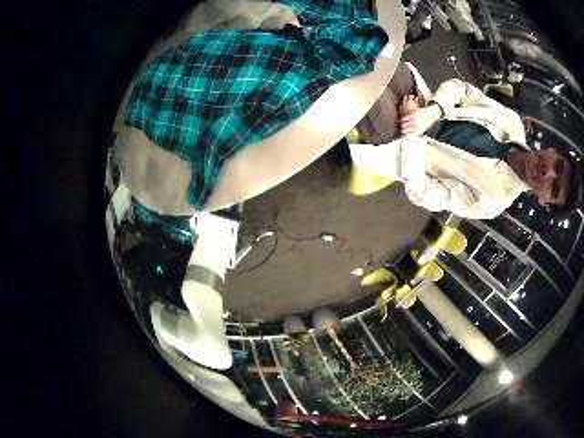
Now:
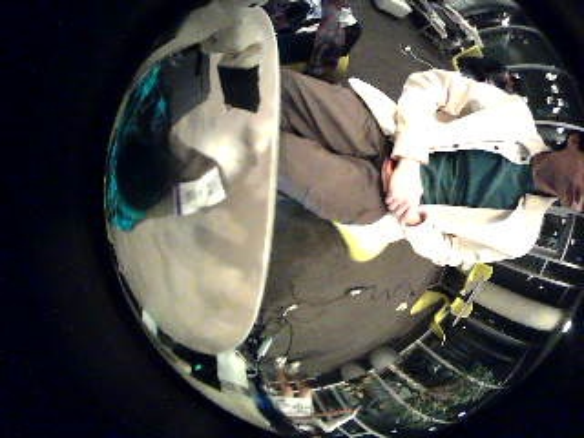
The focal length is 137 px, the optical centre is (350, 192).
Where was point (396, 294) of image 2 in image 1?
[358, 257]
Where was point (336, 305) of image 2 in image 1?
[306, 245]
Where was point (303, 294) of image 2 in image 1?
[284, 223]
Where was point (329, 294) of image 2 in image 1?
[305, 232]
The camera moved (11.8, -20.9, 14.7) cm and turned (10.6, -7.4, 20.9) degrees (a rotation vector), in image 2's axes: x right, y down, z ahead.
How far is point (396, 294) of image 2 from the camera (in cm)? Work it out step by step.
Same point in image 1: (358, 257)
Lens distortion: too large to triangulate
Depth by eye ≈ 143.0 cm
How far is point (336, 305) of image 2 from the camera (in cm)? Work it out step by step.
Same point in image 1: (306, 245)
Lens distortion: too large to triangulate
Depth by eye ≈ 107.3 cm
